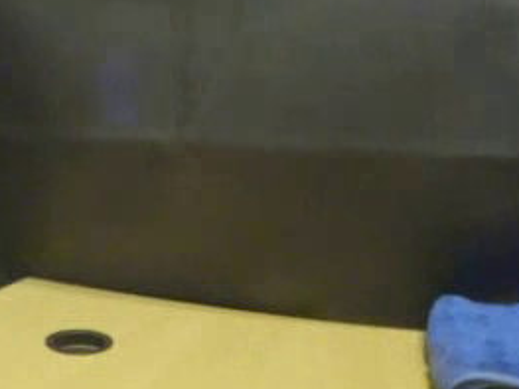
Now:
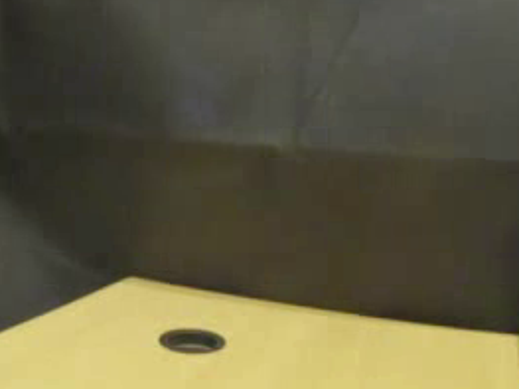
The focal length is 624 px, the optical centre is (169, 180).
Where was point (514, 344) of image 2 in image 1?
[413, 341]
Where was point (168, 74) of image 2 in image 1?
[57, 71]
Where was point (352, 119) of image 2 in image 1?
[240, 114]
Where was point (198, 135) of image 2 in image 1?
[87, 133]
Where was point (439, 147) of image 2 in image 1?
[329, 140]
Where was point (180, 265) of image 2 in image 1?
[74, 265]
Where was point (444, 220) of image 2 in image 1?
[338, 213]
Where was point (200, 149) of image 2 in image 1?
[89, 147]
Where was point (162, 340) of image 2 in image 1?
[50, 341]
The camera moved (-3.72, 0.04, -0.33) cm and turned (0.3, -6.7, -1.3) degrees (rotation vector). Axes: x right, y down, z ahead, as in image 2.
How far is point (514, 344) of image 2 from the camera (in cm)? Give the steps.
In image 1: (413, 341)
Lens distortion: too large to triangulate
Depth by eye: about 50.0 cm
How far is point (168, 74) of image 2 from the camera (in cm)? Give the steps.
In image 1: (57, 71)
Lens distortion: too large to triangulate
Depth by eye: about 62.2 cm
